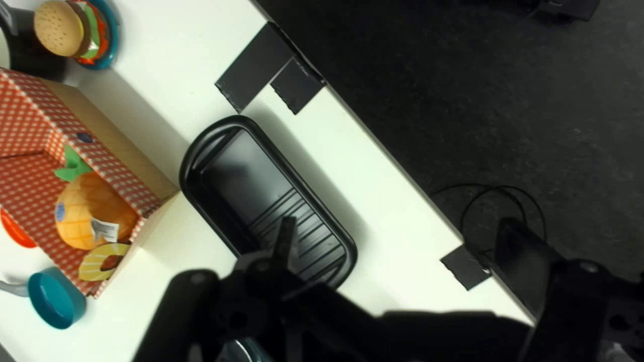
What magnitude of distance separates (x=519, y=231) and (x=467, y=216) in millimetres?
1121

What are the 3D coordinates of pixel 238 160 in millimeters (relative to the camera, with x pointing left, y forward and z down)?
(112, 488, -28)

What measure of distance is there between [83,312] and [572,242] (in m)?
1.26

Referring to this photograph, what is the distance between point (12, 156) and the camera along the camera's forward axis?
0.55 meters

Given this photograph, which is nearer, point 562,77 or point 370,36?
point 562,77

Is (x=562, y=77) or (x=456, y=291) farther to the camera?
(x=562, y=77)

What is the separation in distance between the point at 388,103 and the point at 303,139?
788mm

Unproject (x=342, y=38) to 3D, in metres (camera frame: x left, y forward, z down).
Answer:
(-0.061, 1.174, -0.457)

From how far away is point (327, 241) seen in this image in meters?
0.47

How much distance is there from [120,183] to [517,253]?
0.44 meters

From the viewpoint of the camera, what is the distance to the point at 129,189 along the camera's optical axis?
445mm

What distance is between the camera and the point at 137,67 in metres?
0.50

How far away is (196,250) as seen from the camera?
1.808ft

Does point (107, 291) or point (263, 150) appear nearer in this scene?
point (263, 150)

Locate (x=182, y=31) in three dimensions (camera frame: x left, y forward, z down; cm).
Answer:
(17.8, 46.5, -18.9)

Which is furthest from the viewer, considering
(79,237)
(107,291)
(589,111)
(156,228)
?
(589,111)

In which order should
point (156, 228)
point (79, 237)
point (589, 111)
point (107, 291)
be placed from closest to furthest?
point (79, 237), point (156, 228), point (107, 291), point (589, 111)

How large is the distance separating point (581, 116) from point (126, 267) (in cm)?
115.8

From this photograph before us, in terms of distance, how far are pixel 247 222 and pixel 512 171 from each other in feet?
2.98

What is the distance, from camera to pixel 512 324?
0.305 ft

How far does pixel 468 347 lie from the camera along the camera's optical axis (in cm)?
8.5

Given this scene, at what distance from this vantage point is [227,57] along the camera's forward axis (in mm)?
455

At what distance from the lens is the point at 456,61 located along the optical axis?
1.09m
